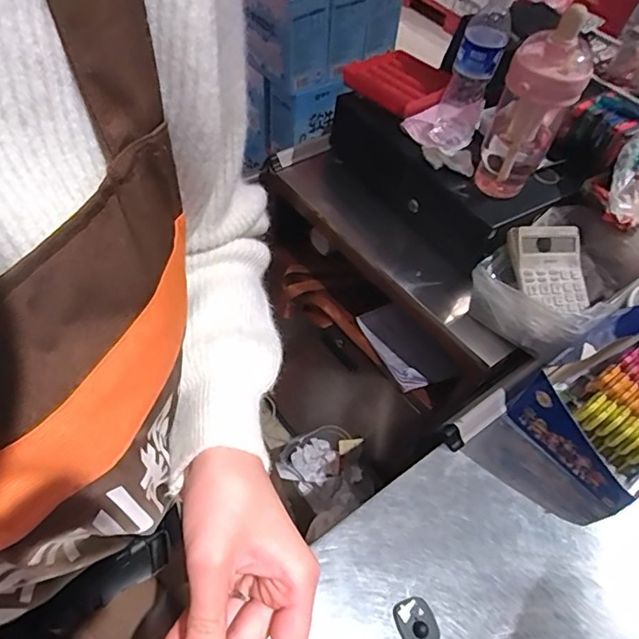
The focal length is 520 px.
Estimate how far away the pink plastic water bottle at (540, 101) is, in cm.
71.9
